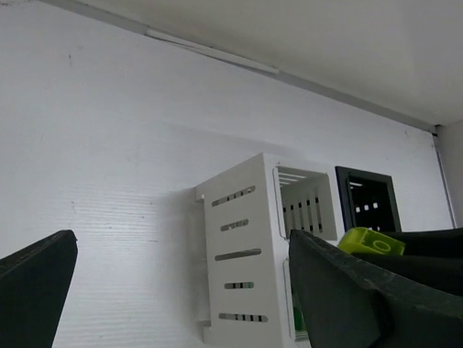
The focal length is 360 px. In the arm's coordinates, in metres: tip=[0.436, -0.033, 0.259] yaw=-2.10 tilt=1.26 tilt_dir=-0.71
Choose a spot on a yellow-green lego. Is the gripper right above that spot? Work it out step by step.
Yellow-green lego: pixel (359, 239)
Where the gripper would land: (65, 284)
Gap right in the image ≈ 0.196 m
Gap up in the image ≈ 0.029 m
Image right, in the arm's axes = (cos(yaw), sin(yaw)) = (cos(-2.10), sin(-2.10)) = (-0.505, -0.863)
Image up, in the arm's axes = (-sin(yaw), cos(yaw)) = (0.863, -0.505)
Move = gap right × image right + gap up × image up = 0.196 × (-0.505, -0.863) + 0.029 × (0.863, -0.505) = (-0.074, -0.184) m
Target = tip + move = (0.436, -0.033) + (-0.074, -0.184) = (0.362, -0.217) m
Distance to move = √((-0.074)² + (-0.184)²) = 0.198 m
Lined up (within 0.02 m)? 0.198 ≥ 0.02, so no
